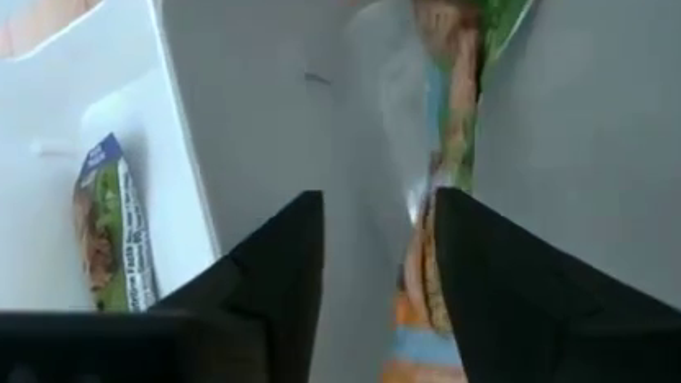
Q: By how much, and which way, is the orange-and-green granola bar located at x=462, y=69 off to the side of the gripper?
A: 0.030 m to the right
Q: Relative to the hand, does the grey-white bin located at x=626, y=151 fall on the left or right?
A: right
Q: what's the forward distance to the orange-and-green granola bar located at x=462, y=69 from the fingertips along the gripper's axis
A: 0.066 m
